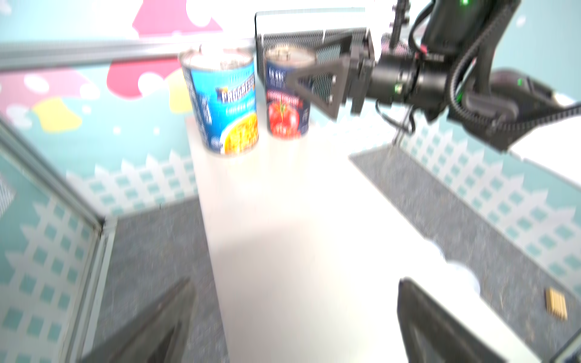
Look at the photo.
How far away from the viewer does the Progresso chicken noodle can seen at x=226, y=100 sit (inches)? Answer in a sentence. The camera is 9.3 inches from the Progresso chicken noodle can seen at x=226, y=100.
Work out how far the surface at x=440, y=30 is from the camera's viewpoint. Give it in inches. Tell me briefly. About 7.8 inches.
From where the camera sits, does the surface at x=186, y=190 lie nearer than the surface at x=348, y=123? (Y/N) Y
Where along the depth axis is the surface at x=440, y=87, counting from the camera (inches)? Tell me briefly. Roughly 9.3 inches.
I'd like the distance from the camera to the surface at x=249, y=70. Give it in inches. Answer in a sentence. The camera is 9.4 inches from the surface at x=249, y=70.
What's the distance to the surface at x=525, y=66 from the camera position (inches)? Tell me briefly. About 21.7 inches.
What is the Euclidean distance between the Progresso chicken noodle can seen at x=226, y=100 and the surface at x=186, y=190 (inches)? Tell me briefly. 22.3 inches or so.
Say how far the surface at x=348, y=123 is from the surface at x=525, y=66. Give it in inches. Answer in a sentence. They're about 19.5 inches apart.
